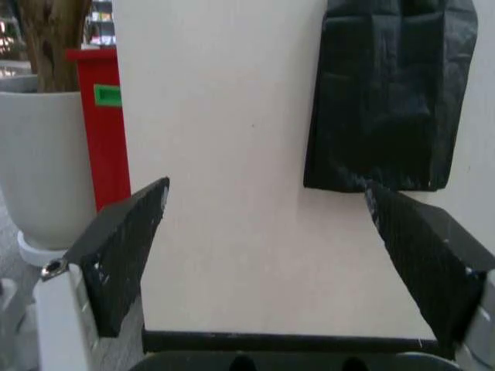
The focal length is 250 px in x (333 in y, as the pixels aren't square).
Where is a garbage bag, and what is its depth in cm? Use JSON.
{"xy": [396, 57], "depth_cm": 44.3}
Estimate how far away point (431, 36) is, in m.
0.438
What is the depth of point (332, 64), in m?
0.454
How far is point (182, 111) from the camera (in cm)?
51.9
